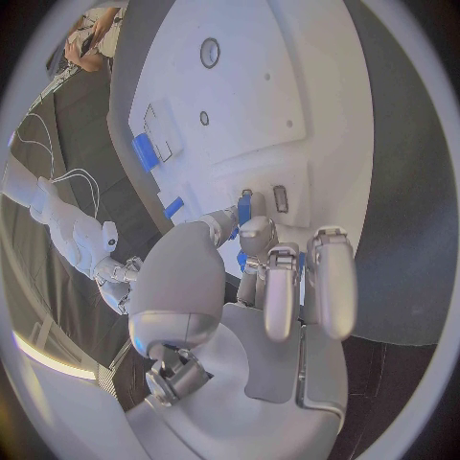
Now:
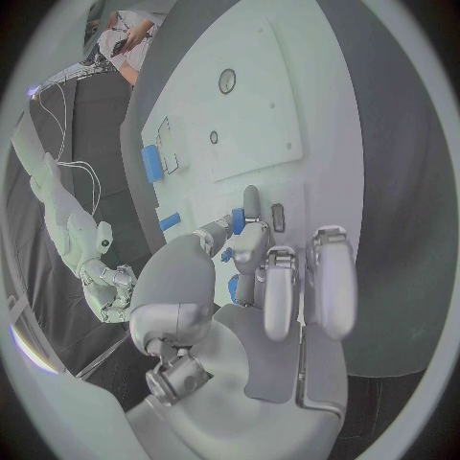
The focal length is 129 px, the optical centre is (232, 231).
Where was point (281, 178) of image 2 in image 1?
[282, 157]
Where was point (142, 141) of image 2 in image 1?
[131, 131]
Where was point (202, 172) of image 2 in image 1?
[198, 154]
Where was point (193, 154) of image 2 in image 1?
[185, 138]
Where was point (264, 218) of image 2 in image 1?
[267, 201]
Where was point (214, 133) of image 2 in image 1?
[203, 114]
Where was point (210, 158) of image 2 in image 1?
[203, 141]
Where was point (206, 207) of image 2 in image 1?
[207, 189]
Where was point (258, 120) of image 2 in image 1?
[251, 95]
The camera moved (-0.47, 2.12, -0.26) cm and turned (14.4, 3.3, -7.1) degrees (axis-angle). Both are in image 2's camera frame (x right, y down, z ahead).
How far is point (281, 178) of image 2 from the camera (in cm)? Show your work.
Same point in image 1: (282, 157)
Lens distortion: too large to triangulate
Depth ≈ 11.3 cm
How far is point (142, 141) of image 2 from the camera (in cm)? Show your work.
Same point in image 1: (131, 131)
Lens distortion: too large to triangulate
Depth ≈ 27.9 cm
